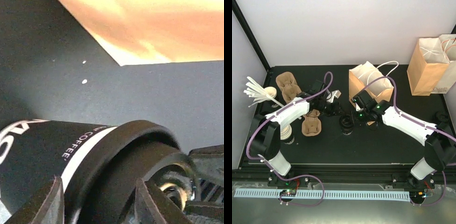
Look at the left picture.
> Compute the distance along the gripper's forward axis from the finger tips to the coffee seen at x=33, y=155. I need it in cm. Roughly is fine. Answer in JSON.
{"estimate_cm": 4}
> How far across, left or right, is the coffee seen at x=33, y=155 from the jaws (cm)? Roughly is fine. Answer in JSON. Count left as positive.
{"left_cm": 3}
